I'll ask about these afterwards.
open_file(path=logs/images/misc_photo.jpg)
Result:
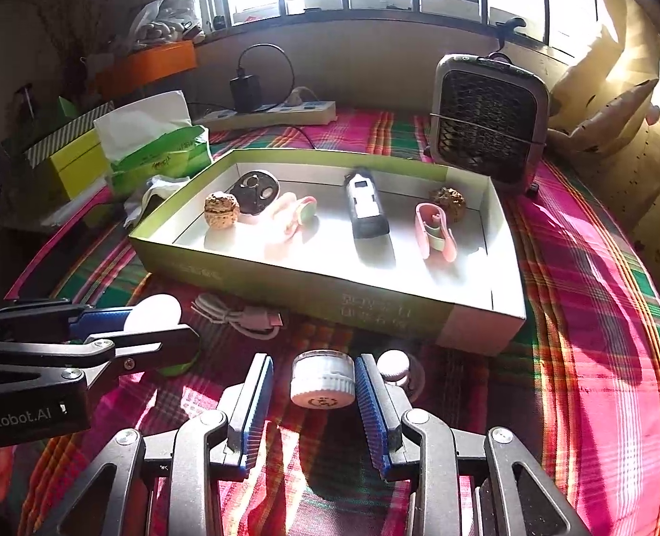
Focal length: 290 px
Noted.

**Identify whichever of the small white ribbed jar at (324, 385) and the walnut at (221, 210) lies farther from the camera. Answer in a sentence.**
Of the small white ribbed jar at (324, 385) and the walnut at (221, 210), the camera is farther from the walnut.

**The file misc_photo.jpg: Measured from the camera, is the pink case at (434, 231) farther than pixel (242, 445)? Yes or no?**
yes

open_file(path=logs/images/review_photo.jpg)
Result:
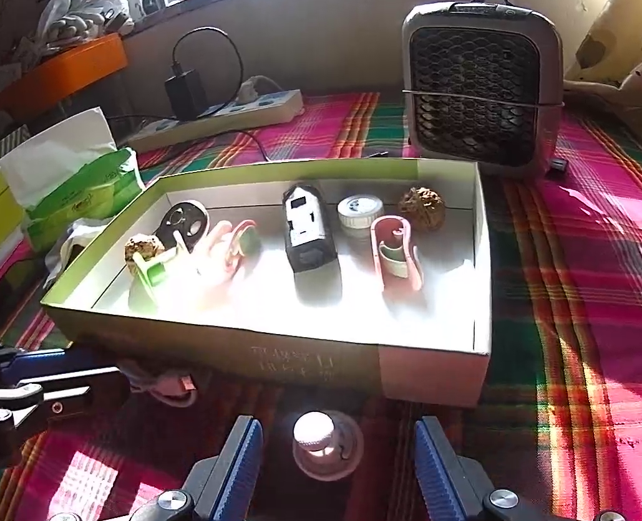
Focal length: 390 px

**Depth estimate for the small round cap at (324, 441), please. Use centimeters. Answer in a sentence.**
From where the picture was taken, the small round cap at (324, 441) is about 10.7 cm away.

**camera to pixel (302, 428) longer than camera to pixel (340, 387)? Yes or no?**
no

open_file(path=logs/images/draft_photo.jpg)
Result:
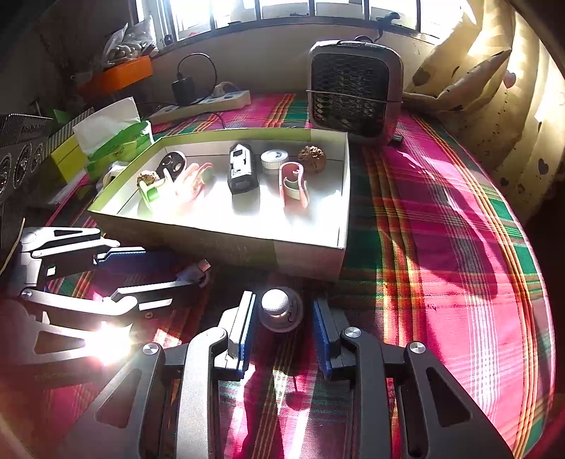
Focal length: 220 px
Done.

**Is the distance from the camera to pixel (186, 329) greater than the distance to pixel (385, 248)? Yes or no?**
no

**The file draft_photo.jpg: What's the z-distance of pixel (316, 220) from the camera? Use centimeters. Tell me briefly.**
Pixel (316, 220) appears at a camera distance of 16.6 cm.

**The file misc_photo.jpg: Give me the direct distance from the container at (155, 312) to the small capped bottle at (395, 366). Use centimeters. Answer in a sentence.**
Measured in 3D, the distance from the container at (155, 312) to the small capped bottle at (395, 366) is 11.5 cm.

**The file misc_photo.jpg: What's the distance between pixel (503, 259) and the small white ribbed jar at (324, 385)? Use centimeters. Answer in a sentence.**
Taking depth into account, pixel (503, 259) and the small white ribbed jar at (324, 385) are 12.7 cm apart.

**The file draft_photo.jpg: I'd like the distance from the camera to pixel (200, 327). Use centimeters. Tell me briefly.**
The distance between the lens and pixel (200, 327) is 12.1 cm.

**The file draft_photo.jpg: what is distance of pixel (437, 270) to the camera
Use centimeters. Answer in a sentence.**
Seen from the camera, pixel (437, 270) lies at a depth of 12.8 cm.

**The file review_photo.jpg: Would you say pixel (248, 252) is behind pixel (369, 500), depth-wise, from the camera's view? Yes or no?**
yes

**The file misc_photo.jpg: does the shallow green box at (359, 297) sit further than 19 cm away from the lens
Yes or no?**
no

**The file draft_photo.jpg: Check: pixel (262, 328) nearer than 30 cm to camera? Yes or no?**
yes

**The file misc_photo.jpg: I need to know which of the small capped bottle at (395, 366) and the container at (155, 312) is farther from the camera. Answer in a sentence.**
When the small capped bottle at (395, 366) and the container at (155, 312) are compared by camera distance, the farther is the container.

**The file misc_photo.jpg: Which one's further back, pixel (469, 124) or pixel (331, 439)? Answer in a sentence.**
Comparing pixel (469, 124) with pixel (331, 439), the object at greater depth is pixel (469, 124).

